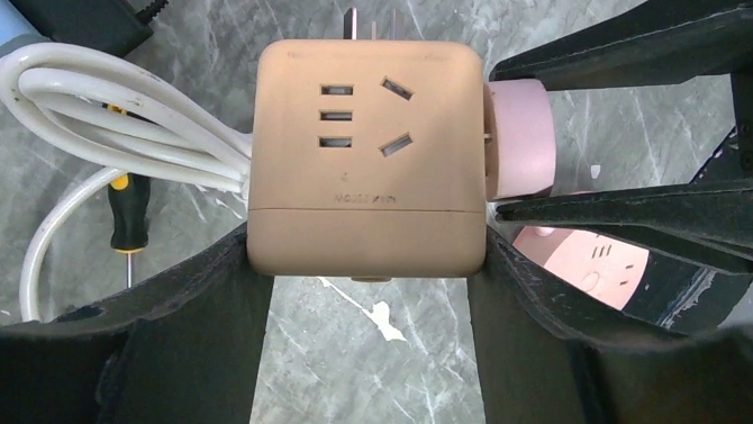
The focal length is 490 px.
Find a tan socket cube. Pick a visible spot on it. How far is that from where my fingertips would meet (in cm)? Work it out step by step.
Where the fingertips would meet: pixel (373, 226), depth ≈ 14.9 cm
Tan socket cube: pixel (365, 189), depth ≈ 11.1 cm
Forward = object depth − fingertip depth = 11.1 − 14.9 = -3.8 cm
Right of the fingertips ≈ 0.0 cm
Down from the fingertips ≈ -1.3 cm
Total distance = √(forward² + right² + down²) = √((-3.8)² + 0.0² + (-1.3)²) = 4.0 cm
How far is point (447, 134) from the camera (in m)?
0.113
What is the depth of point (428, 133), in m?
0.113
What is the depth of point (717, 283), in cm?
38.5
